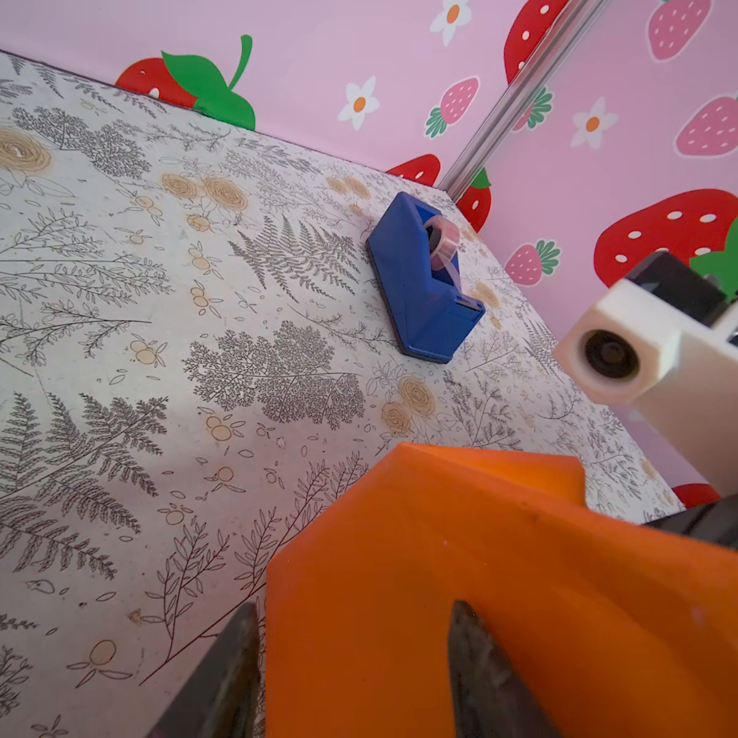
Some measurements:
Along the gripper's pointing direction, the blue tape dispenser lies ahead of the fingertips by 30.8 cm.
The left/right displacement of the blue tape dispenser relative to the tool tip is 6.3 cm right.
